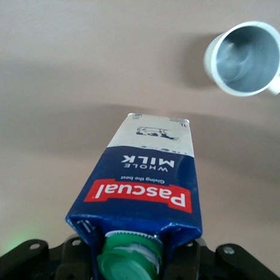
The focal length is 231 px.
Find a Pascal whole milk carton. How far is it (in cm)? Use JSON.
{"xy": [141, 185], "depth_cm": 13.2}
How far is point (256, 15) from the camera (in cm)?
33.0
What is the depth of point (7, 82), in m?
0.40
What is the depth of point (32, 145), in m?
0.44
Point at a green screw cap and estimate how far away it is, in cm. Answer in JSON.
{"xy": [128, 262], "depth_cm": 10.5}
